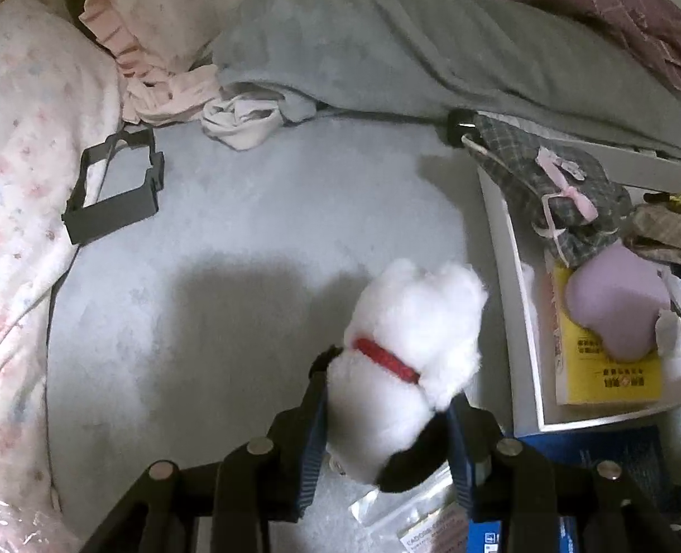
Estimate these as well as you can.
### How do point (162, 297) and point (585, 244) compare, which is closer to the camera? Return JSON.
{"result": "point (585, 244)"}

### Point (293, 471) and point (482, 246): which is further from the camera? Return JSON.
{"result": "point (482, 246)"}

### Where along the depth axis is point (509, 91), counting from the camera? I need it in cm. Return JSON.
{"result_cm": 23.2}

### From the camera, how far is point (388, 278)? I need it in cm. Return JSON.
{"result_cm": 11.4}

### What's the distance from my viewpoint to point (538, 291)? I need it in cm. Return JSON.
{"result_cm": 18.3}

### Please compute the straight-line distance between point (482, 246) and point (293, 471). I need it in cm. Return JSON.
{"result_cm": 18.3}

### how far apart point (509, 91) and point (388, 278)
I need it in cm. Return JSON.
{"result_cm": 23.2}

### In three-dimensional space, how far apart are point (585, 244) and point (538, 291)? I need it in cm. Return JSON.
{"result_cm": 4.3}

